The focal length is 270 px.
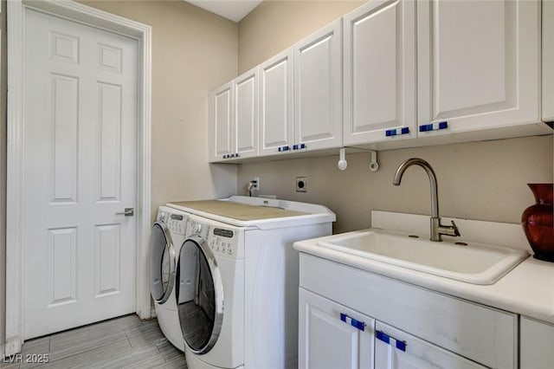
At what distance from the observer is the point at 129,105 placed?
2.34 meters

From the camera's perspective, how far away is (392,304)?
0.87 m

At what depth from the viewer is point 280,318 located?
4.58 feet

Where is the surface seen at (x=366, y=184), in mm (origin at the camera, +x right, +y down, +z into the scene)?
(556, -3, 1653)

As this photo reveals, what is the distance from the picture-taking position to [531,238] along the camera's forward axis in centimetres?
96

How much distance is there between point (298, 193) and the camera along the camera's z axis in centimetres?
214

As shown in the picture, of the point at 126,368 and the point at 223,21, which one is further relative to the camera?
the point at 223,21

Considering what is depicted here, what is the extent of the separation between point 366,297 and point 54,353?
213 centimetres

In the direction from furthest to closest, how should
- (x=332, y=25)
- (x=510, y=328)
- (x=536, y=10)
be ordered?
1. (x=332, y=25)
2. (x=536, y=10)
3. (x=510, y=328)

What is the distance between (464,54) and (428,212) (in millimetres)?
747

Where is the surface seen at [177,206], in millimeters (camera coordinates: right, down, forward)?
(-800, 177, 2133)

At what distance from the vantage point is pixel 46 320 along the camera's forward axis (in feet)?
6.55

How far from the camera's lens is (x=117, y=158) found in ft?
7.51

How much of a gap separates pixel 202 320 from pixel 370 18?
179 cm

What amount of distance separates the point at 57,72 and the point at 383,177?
248 centimetres

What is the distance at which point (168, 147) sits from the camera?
2443 millimetres

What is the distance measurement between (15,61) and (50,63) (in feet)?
0.77

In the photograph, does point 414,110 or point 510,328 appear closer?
point 510,328

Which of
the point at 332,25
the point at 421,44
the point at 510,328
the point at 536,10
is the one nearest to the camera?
the point at 510,328

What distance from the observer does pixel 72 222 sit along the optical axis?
209 centimetres

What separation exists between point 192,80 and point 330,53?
1.62 m

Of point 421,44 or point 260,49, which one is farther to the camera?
point 260,49

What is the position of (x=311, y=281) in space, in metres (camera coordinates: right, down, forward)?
(0.15, 0.42, 1.16)
